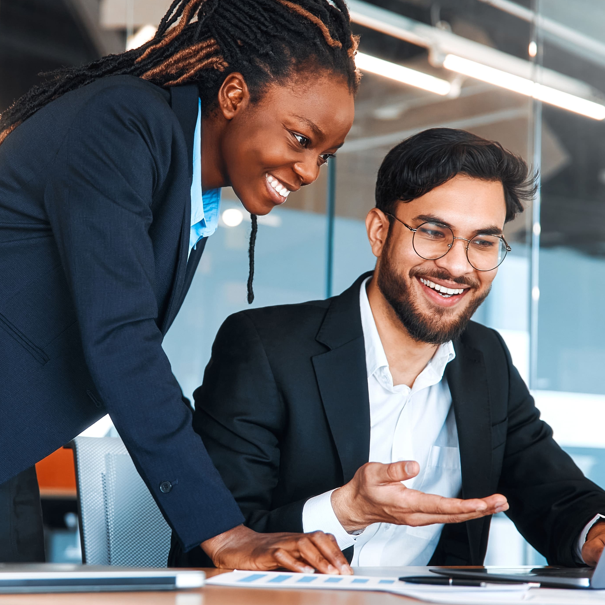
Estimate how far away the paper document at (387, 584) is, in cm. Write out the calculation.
Opposite edges: (213, 576), (526, 596)
Physical size ≈ 31.8 cm
Size in the image = √((526 − 213)² + (596 − 576)²) = 314 px
Focal length ≈ 990 px
Depth = focal length × physical size / size in the image = 990 × 31.8 / 314 = 100.3 cm
